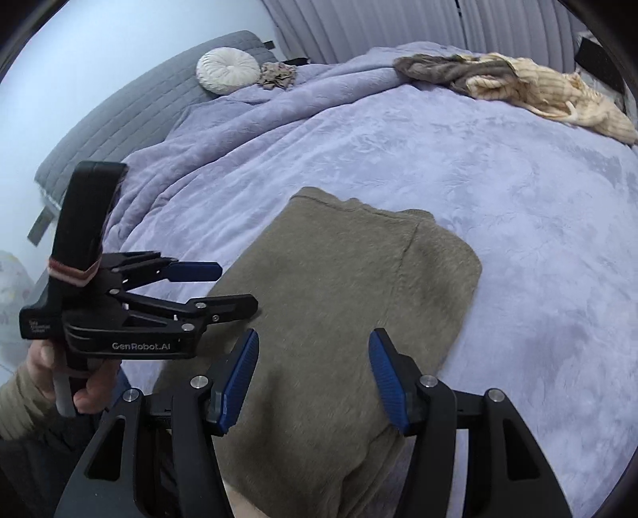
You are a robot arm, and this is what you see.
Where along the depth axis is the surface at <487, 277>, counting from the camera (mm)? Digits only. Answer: 173
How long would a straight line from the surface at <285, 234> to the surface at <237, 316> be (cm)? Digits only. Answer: 9.6
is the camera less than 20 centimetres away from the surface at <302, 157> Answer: no
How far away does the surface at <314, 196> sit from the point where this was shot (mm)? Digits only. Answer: 265
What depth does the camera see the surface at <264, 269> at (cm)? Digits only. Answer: 20.8
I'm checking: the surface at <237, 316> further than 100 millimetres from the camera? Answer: yes
